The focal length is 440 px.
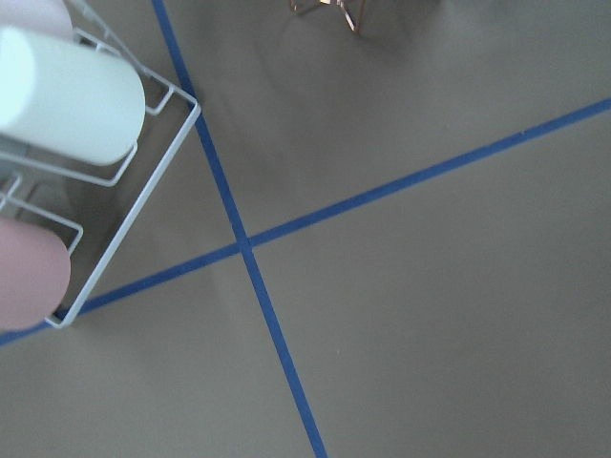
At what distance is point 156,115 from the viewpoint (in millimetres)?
404

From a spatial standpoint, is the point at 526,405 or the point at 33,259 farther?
the point at 526,405

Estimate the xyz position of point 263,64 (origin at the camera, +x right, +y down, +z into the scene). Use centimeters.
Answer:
(-3.8, -15.3, 40.6)

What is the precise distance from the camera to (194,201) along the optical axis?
0.399 metres

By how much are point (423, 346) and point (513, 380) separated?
3.27 inches

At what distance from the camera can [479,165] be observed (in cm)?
39.9

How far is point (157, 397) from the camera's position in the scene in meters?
0.388

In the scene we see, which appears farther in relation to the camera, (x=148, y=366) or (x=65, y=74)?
(x=148, y=366)

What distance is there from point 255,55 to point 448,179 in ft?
0.685

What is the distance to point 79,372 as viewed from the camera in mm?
390

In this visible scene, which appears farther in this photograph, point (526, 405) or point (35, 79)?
point (526, 405)

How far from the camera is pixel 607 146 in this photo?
1.310ft

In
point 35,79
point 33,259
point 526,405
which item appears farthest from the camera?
point 526,405

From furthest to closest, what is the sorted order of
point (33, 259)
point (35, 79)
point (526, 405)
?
point (526, 405) → point (33, 259) → point (35, 79)

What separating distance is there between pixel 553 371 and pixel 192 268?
330 millimetres

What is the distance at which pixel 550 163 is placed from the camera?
0.399 m

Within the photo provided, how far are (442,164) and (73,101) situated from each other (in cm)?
29.6

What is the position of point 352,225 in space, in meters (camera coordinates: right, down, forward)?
(0.042, -0.005, 0.397)

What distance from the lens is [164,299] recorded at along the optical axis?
394mm

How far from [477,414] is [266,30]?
1.288ft

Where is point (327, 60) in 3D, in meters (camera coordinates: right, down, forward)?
(0.021, -0.156, 0.406)

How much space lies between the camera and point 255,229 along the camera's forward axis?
39.7 centimetres

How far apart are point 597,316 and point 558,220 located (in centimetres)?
9.0
